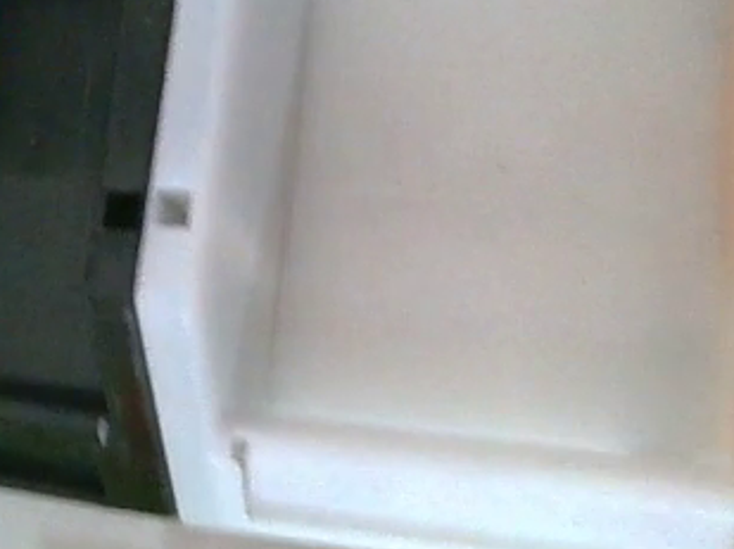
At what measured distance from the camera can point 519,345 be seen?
0.225 meters

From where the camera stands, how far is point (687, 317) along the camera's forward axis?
22.4cm

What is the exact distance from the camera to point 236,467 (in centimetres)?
18.0

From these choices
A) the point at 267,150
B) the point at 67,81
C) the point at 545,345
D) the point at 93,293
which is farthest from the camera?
the point at 67,81

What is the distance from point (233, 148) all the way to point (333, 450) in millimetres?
60

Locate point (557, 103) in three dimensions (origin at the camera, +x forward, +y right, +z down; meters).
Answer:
(0.234, 0.044, -0.041)

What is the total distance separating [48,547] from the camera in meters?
0.227

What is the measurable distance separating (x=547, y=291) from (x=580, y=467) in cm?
5.6

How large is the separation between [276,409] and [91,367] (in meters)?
0.049

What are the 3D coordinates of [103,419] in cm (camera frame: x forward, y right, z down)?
(18.5, -5.4, 3.0)

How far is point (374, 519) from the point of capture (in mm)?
186

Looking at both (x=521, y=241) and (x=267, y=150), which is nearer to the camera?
(x=267, y=150)

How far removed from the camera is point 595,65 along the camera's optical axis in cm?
23.5

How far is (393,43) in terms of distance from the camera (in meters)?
0.239

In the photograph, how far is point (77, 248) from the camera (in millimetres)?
238

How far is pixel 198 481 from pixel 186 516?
0.042ft

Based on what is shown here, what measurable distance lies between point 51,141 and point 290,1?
0.077m

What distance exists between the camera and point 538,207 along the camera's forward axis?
0.754 ft

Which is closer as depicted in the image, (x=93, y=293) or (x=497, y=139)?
(x=93, y=293)

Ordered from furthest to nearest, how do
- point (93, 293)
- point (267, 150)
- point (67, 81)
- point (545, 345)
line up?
point (67, 81) → point (545, 345) → point (267, 150) → point (93, 293)

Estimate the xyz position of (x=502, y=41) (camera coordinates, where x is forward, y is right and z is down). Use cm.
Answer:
(23.7, 3.2, -5.7)

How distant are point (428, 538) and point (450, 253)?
0.071 m

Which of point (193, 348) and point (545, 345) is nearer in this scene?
point (193, 348)
